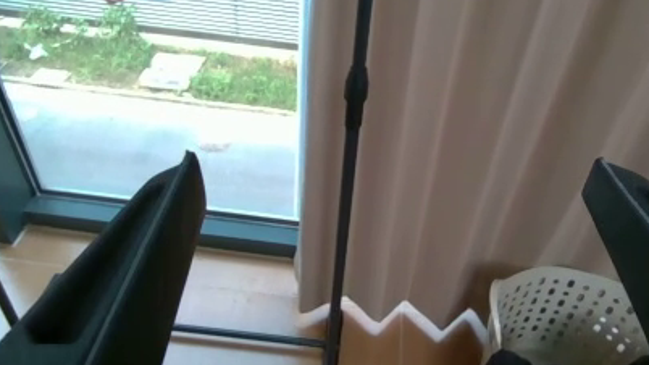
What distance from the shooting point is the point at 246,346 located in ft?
4.34

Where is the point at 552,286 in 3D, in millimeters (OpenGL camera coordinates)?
(534, -243, -1175)

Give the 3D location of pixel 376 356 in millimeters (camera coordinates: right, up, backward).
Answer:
(138, -450, -1330)

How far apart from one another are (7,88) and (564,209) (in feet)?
4.66

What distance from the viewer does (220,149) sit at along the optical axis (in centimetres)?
146.2

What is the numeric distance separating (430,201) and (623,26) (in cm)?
48.1

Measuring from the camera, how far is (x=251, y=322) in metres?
1.38

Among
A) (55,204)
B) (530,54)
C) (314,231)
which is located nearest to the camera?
(530,54)

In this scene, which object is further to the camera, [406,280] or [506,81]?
[406,280]

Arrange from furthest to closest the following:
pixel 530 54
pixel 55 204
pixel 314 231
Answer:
pixel 55 204
pixel 314 231
pixel 530 54

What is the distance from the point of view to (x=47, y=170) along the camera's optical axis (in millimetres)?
1602

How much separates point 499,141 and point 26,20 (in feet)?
3.71

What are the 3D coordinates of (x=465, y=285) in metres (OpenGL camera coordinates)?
(0.347, -0.251, -1.249)

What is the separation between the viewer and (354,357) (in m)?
1.32

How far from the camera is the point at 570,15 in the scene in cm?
84.6

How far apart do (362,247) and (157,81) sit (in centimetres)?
66.4

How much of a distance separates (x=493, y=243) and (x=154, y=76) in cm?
92.2

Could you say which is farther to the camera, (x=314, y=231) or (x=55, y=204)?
(x=55, y=204)

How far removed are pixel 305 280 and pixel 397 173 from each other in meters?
0.38

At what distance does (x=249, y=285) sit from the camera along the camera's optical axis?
147.5 centimetres

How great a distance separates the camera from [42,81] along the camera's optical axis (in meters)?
1.40

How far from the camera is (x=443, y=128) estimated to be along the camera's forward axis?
3.253ft
